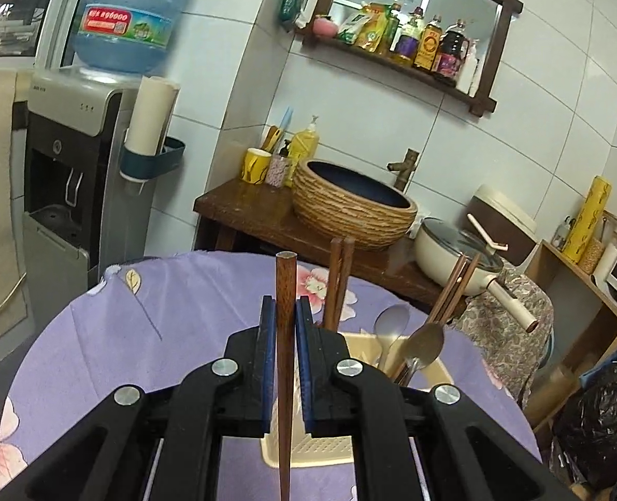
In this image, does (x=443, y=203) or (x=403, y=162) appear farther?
(x=443, y=203)

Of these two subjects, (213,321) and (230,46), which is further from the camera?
(230,46)

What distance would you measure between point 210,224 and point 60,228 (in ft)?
1.491

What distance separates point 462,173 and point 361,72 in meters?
0.540

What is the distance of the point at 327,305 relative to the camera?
253 millimetres

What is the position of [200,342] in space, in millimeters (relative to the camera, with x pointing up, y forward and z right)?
(-126, 396, -141)

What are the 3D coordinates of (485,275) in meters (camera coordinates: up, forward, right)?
(-0.073, 0.750, 0.469)

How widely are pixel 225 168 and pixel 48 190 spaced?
0.544 m

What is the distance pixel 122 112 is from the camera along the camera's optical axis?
1.812 feet

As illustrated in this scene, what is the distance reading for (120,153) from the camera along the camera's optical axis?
611 mm

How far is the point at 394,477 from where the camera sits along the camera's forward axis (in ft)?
0.159

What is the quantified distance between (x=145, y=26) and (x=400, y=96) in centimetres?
87.5

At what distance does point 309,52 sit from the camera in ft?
3.308

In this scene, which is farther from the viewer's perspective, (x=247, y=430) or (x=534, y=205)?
(x=534, y=205)

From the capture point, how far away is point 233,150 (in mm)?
925

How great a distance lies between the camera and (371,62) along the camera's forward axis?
995 mm

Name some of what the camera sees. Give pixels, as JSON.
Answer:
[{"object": "cream utensil holder", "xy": [427, 373]}, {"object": "water dispenser", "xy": [77, 179]}, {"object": "dark wooden chopstick", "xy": [284, 386]}]

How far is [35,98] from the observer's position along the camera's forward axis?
1.634 feet
